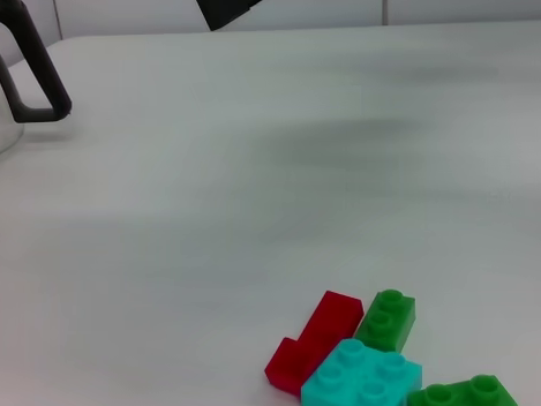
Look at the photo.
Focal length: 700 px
<question>in the picture how much farther away the surface at (521, 177) is than the surface at (9, 337)
No need to be exact.</question>
<answer>Approx. 104 millimeters</answer>
<question>in the picture how much farther away the surface at (303, 189) is than the surface at (121, 338)
No need to be exact.</question>
<answer>Approx. 117 millimeters</answer>
<question>in the picture how much farther away the surface at (283, 138) is than the surface at (521, 368)
No need to be exact.</question>
<answer>Approx. 222 millimeters</answer>
<question>What depth does the camera see the surface at (519, 103) at? No need to be exact.</question>
<answer>Approx. 507 millimeters</answer>
<question>Between the surface at (519, 103) and the surface at (521, 177), what's the distance? No need to be exact.</question>
<answer>Approx. 126 millimeters</answer>
<question>Roughly how far is the surface at (521, 368) from the surface at (121, 338) in the actual scene? No need to be exact.</question>
<answer>Approx. 155 millimeters</answer>
